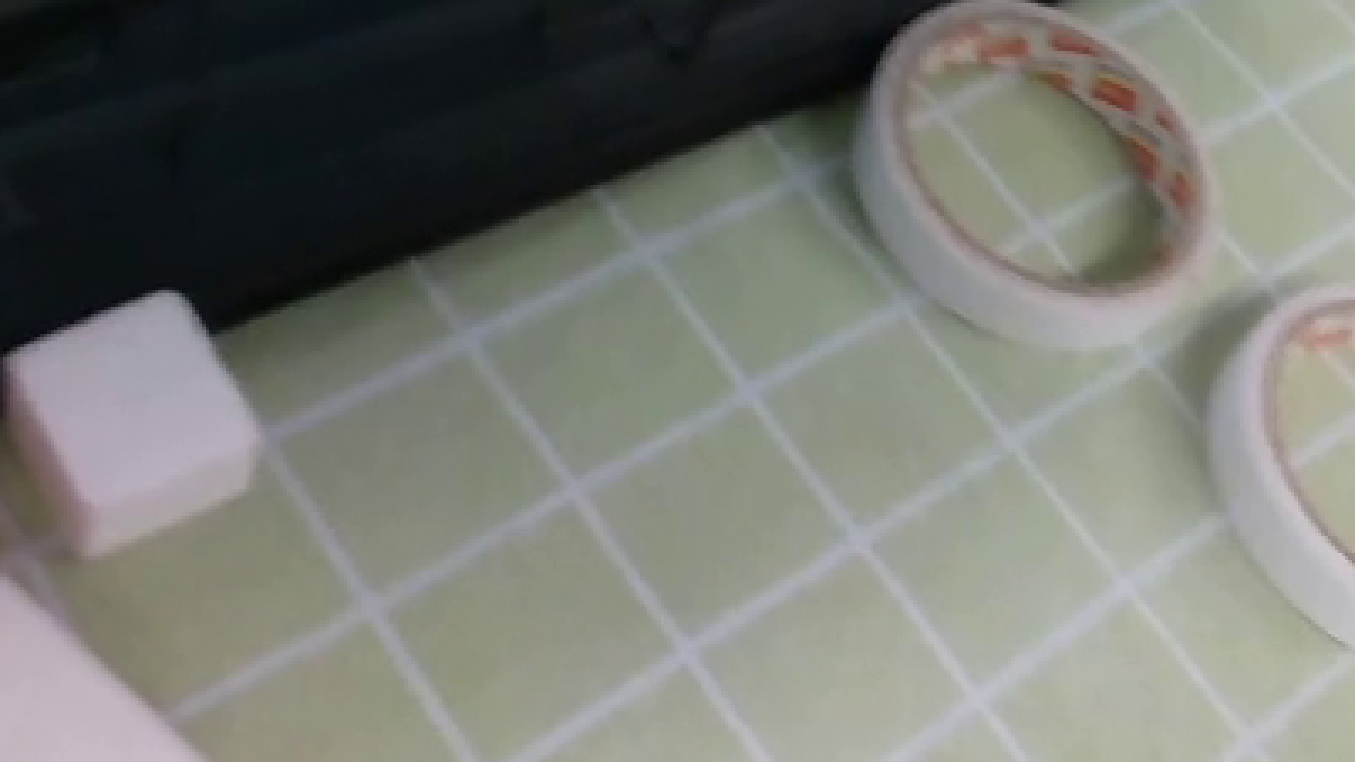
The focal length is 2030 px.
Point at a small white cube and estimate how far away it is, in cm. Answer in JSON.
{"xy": [136, 429], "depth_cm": 36.8}
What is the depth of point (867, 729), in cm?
40.8
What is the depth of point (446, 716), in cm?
38.2
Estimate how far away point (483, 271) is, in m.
0.445
